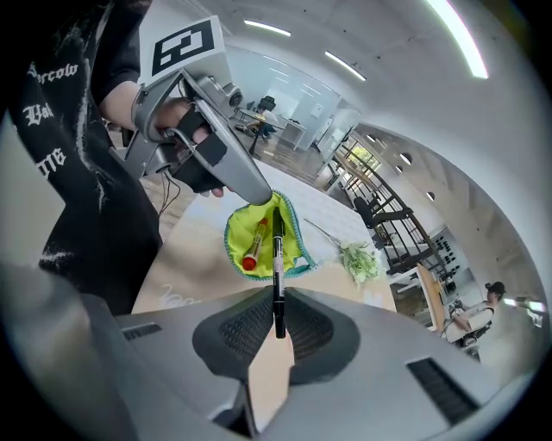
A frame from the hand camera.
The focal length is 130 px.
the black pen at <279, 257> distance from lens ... 0.12 m
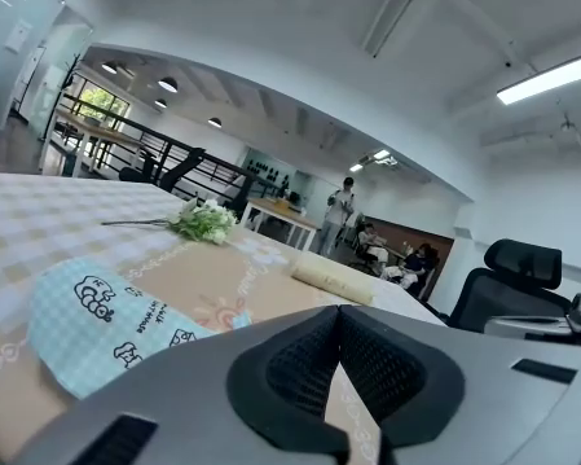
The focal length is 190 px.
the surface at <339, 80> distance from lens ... 2.31 m
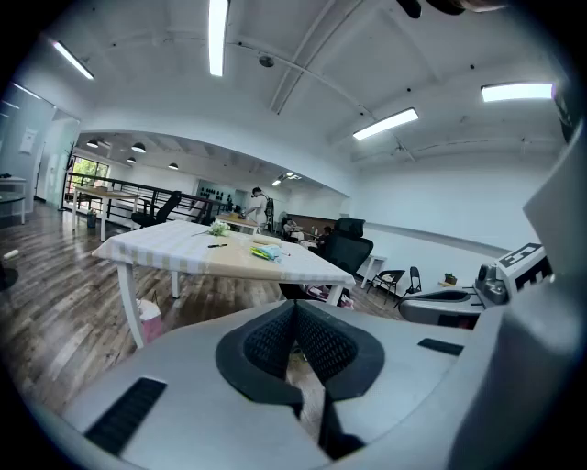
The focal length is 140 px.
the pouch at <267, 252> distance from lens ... 0.71 m
